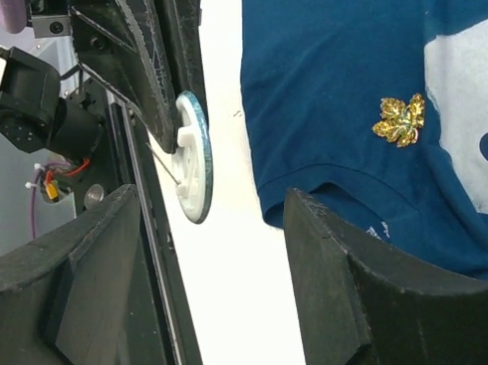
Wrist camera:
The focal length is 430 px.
In the direction the fingers point, how far is the gold brooch ahead of the jaws? No need to be exact. Tell me briefly.
Answer: Around 15 centimeters forward.
distance from camera to the small round disc at pixel column 194, row 155? No need to be exact. Tell me briefly.
Answer: Close to 13 centimeters.
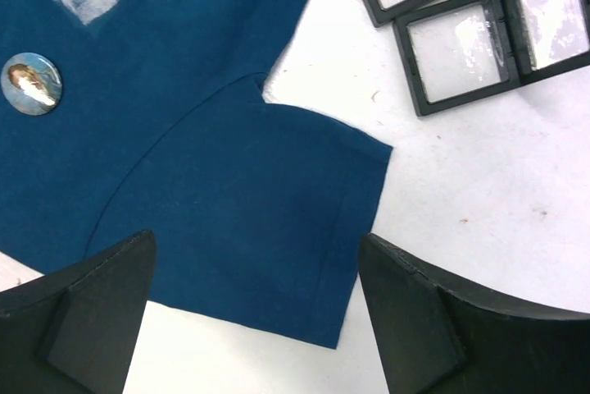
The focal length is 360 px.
In the direction the fingers point, how far is the small round disc ahead of the jaws? No need to be exact. Tell me briefly.
Answer: Around 14 centimeters forward.
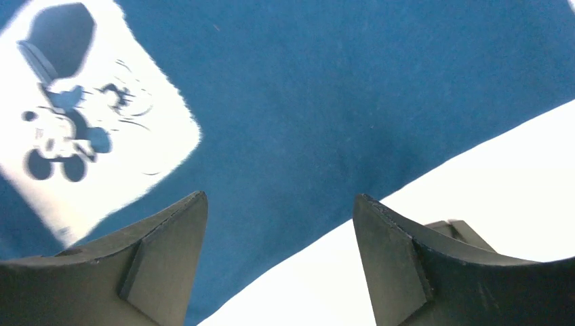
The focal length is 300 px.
In the direction the fingers point, how far is the garment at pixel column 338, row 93 ahead of the jaws? No need to be exact. Tell me briefly.
Answer: Around 10 centimeters forward.
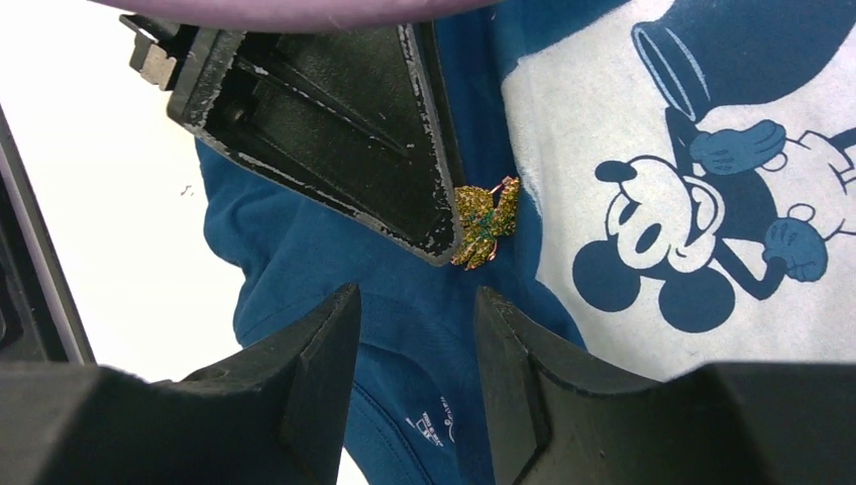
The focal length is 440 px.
In the direction the fingers point, how far is the gold brooch ahead of the jaws? No need to be exact. Tell me briefly.
Answer: Around 4 centimeters forward.
